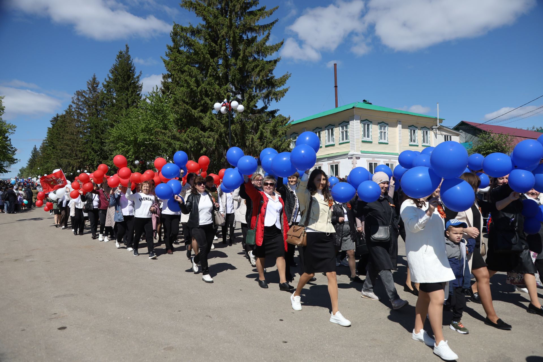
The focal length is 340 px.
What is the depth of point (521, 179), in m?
4.137
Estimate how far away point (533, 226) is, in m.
4.562
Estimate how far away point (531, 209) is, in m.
4.551
